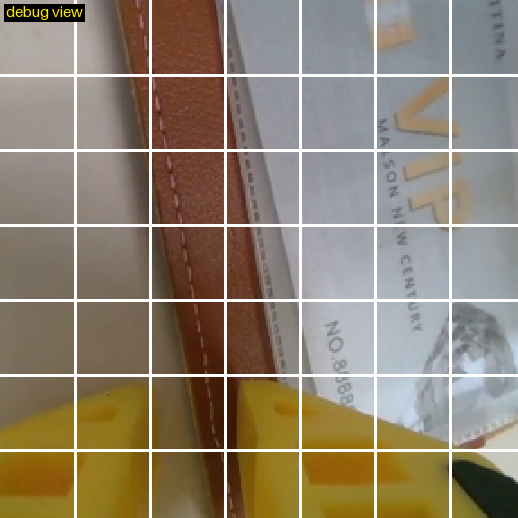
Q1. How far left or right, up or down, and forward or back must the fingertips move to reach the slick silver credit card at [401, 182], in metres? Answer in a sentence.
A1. The move is 0.036 meters right, 0.032 meters up and 0.021 meters forward.

